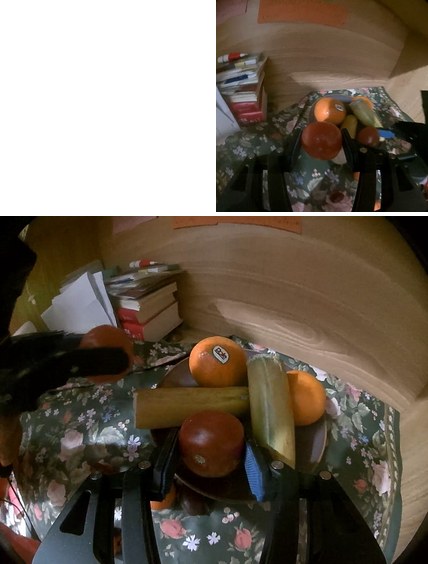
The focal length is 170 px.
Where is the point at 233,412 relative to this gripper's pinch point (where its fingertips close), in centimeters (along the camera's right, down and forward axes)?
(1.9, -1.9, 1.4)

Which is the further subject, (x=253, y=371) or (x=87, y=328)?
(x=87, y=328)

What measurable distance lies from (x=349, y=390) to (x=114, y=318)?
0.412 metres

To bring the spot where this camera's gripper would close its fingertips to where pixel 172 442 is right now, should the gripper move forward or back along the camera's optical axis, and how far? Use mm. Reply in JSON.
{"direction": "back", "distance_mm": 31}

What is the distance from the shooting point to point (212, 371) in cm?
15.7

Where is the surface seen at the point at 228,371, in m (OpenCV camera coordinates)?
(0.017, -0.021, 0.157)

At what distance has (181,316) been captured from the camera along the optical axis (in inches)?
12.31

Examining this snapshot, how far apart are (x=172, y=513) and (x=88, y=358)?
0.140 m

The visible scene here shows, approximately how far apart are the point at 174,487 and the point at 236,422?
0.265 ft

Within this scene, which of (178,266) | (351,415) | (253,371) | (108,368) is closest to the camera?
(108,368)

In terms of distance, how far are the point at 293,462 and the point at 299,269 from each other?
22.7cm

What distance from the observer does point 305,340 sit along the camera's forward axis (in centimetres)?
22.0

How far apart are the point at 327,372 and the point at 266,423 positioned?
0.187 meters

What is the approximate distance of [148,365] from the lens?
22.5 cm

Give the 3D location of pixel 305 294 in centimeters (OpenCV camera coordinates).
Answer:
(13.2, -13.7, 17.0)

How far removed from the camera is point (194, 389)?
0.141m

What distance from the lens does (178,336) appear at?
0.297 meters

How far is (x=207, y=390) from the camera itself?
14.5 centimetres

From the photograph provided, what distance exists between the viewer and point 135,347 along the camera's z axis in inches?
9.13

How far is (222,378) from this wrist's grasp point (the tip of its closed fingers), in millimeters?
60

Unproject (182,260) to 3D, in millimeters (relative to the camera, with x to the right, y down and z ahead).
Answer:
(-48, -232, 215)

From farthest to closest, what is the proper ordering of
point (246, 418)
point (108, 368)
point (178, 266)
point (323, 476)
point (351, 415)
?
1. point (178, 266)
2. point (351, 415)
3. point (246, 418)
4. point (108, 368)
5. point (323, 476)

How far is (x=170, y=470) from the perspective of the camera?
0.081 m

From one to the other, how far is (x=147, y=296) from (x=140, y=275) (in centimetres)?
3.7

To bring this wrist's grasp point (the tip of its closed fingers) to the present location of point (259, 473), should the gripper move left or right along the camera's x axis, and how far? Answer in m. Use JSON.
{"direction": "right", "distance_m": 0.023}

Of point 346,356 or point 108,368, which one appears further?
point 346,356

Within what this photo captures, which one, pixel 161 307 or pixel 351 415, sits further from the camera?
pixel 161 307
